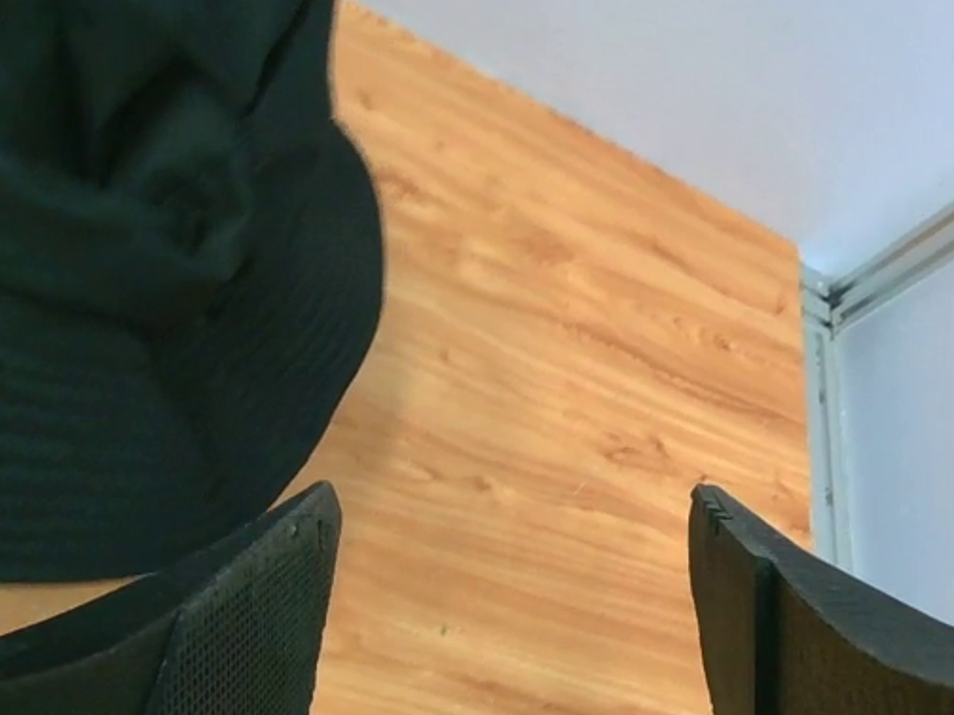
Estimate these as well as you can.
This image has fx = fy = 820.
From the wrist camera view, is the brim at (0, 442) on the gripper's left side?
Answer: Yes.
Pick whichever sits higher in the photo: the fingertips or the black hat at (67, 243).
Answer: The black hat at (67, 243).
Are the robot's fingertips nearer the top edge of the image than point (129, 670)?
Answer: Yes.
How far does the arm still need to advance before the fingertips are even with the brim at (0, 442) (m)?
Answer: 0.032 metres.
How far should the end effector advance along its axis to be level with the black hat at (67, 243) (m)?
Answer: 0.058 metres.
